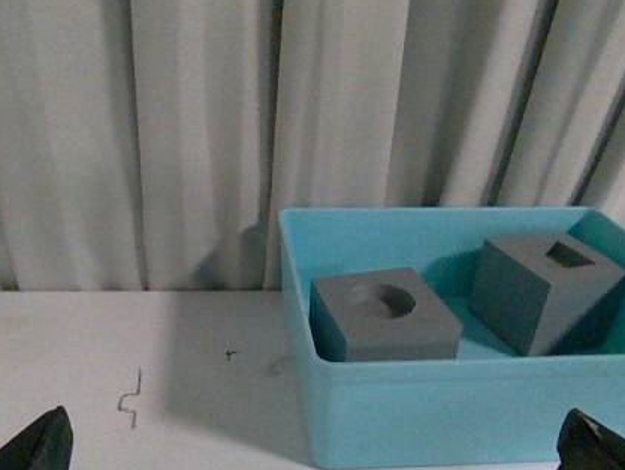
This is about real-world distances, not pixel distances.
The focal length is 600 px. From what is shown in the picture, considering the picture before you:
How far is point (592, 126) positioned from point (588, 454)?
54.8cm

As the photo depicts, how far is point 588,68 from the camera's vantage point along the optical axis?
55.1 cm

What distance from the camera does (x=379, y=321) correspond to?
44.4 centimetres

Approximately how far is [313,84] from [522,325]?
0.279 metres

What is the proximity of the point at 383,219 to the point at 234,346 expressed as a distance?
0.187 meters

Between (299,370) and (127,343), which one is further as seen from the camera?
(127,343)

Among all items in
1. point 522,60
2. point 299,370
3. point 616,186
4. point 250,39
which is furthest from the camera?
point 616,186

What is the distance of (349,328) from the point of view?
43.1cm

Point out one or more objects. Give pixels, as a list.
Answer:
- blue box (488, 401)

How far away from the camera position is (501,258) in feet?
1.848

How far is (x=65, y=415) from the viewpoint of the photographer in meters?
0.094

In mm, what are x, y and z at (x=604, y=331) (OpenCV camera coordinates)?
(261, 88, 559)

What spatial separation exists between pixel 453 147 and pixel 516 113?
0.065 m

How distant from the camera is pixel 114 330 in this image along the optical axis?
1.807ft

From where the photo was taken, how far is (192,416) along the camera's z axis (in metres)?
0.457

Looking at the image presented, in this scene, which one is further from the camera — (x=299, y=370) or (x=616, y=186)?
(x=616, y=186)

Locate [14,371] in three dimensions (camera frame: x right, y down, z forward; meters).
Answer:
(-0.260, 0.118, 0.487)

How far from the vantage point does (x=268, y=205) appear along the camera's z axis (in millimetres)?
583
